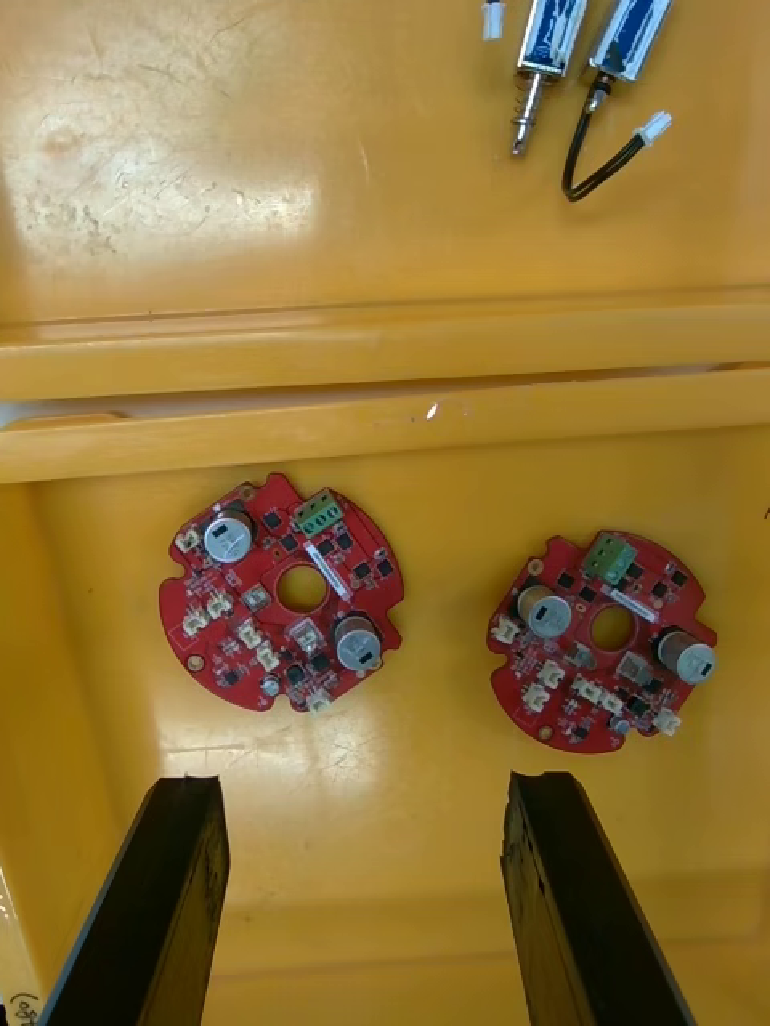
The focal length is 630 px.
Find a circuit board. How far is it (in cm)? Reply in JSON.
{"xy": [228, 618], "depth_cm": 23.9}
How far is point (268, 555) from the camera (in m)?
0.237
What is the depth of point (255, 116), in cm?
20.3
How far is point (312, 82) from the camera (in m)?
0.200
